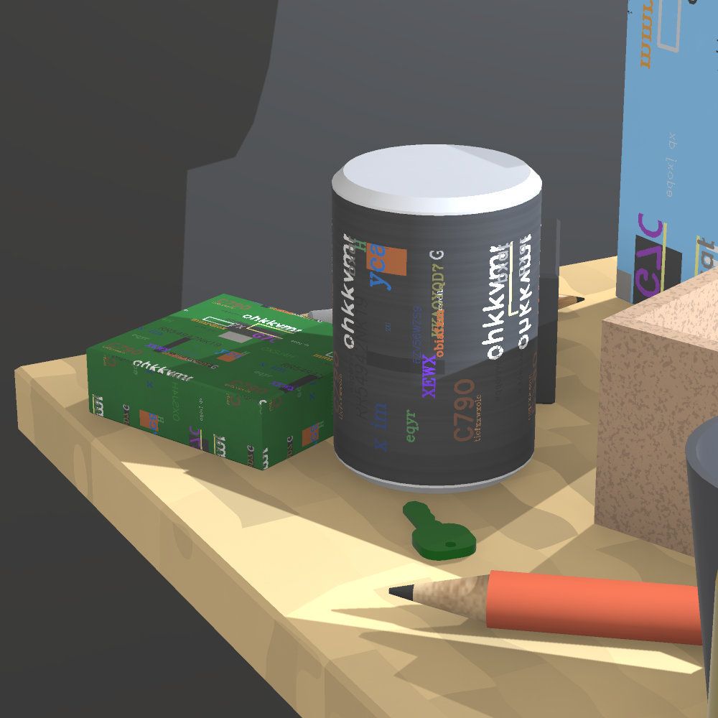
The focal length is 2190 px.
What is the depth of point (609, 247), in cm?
136.1
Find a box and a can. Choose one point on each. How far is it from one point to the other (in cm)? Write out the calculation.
Box: pixel (221, 380), depth ≈ 80.8 cm
Can: pixel (435, 316), depth ≈ 75.1 cm
Gap in the image plane ≈ 8.0 cm
Depth gap = 80.8 - 75.1 = 5.7 cm
Straight-line distance = √(gap in the image plane² + depth gap²) = √(8.0² + 5.7²) = 9.8 cm
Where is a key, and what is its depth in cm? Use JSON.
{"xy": [438, 535], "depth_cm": 74.1}
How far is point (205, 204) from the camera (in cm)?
121.7
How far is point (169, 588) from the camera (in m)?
1.288
